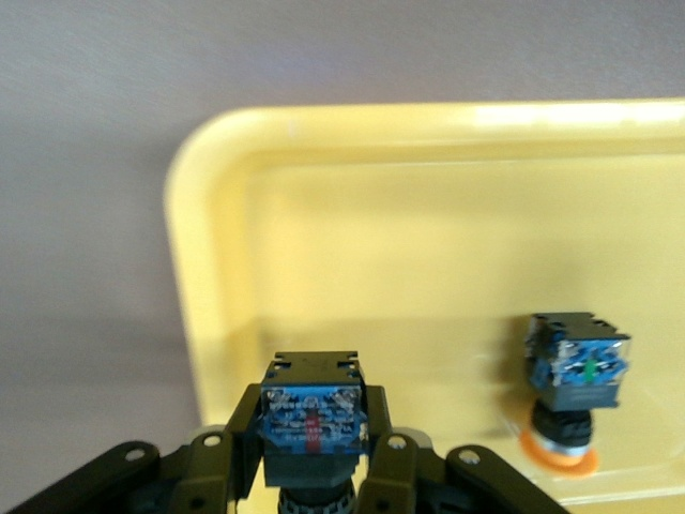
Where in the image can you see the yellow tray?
<353, 171>
